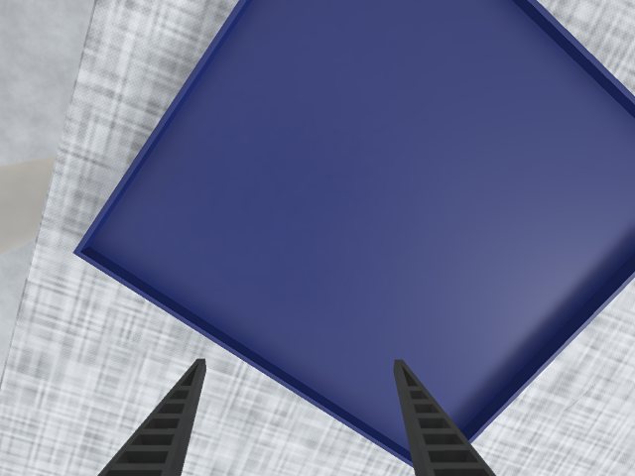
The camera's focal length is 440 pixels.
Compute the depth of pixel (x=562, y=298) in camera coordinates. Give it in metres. Close to 0.244 metres.
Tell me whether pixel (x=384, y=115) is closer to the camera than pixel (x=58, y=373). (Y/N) Y
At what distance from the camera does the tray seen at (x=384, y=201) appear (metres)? About 0.225 metres.
